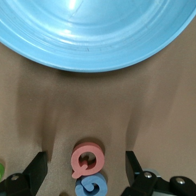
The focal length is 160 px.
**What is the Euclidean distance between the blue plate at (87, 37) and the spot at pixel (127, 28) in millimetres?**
36

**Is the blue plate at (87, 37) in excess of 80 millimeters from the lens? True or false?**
True.

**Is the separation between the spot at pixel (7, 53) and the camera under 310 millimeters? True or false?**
True.

